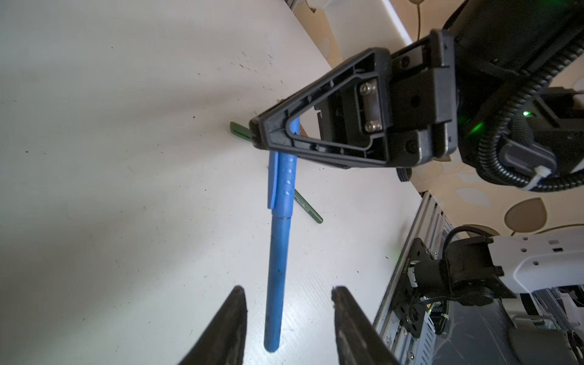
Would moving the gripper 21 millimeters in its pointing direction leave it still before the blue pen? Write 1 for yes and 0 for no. 1
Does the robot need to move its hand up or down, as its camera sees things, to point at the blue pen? up
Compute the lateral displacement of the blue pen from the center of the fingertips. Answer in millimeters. left by 4
